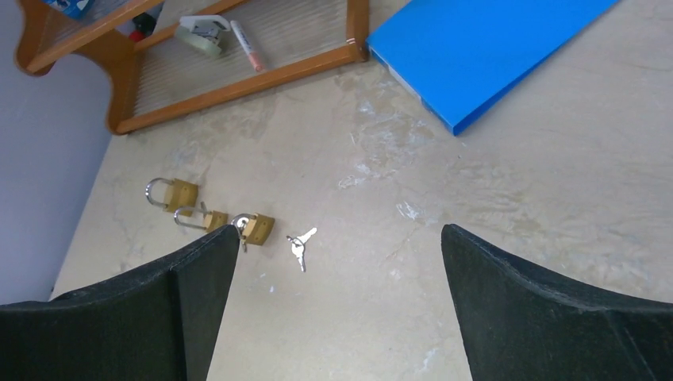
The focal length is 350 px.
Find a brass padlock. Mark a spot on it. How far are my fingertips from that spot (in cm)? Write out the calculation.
Where the fingertips would meet: pixel (339, 231), depth ≈ 15.0 cm
Brass padlock: pixel (253, 225), depth ≈ 39.8 cm
Ahead = object depth - fingertip depth = 39.8 - 15.0 = 24.8 cm
Right of the fingertips ≈ -10.1 cm
Down from the fingertips ≈ 1.9 cm
Distance = sqrt(ahead^2 + right^2 + down^2) = sqrt(24.8^2 + (-10.1)^2 + 1.9^2) = 26.8 cm
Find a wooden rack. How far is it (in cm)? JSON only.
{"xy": [169, 81], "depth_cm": 60.6}
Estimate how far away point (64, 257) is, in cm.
68.4
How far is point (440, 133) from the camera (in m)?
0.348
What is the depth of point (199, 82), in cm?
56.1
